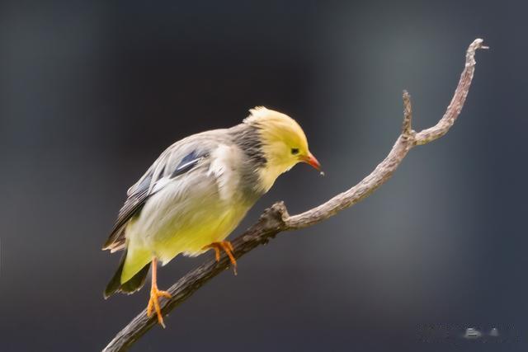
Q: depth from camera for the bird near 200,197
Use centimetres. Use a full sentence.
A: In camera coordinates, the bird near 200,197 has a depth of 72.5 cm.
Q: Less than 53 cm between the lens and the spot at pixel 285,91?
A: no
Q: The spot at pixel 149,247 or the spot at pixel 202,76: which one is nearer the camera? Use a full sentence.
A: Of the spot at pixel 149,247 and the spot at pixel 202,76, the lower depth value goes to the spot at pixel 149,247.
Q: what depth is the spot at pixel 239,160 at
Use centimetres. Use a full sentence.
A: The spot at pixel 239,160 appears at a camera distance of 73.5 cm.
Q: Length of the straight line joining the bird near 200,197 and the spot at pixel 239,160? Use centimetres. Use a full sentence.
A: The spot at pixel 239,160 lies at a distance from the bird near 200,197 of about 3.8 cm.
